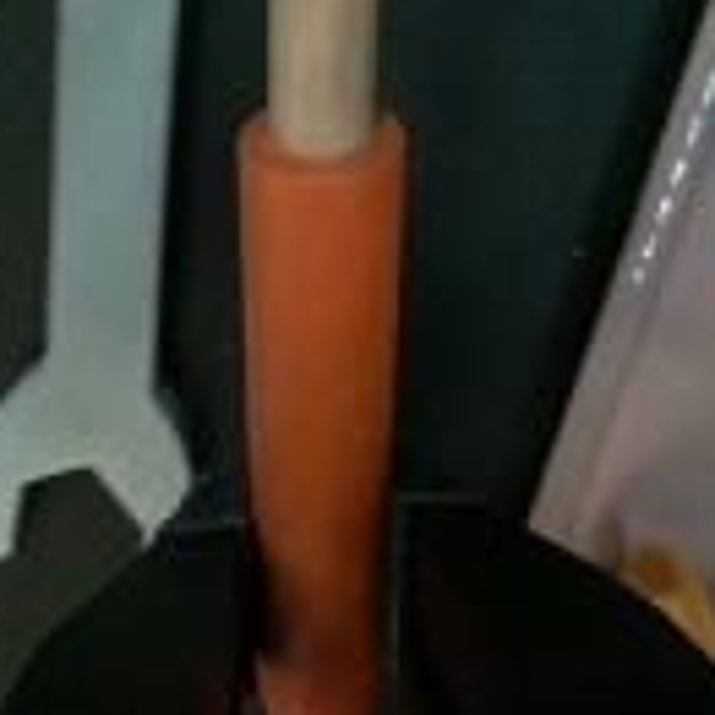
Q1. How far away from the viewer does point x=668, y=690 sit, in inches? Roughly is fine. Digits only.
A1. 3

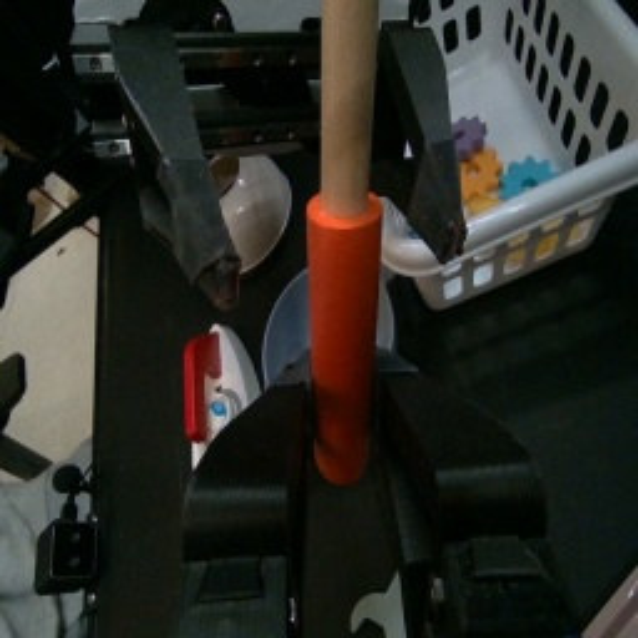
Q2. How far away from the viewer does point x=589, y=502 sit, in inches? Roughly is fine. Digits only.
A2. 12

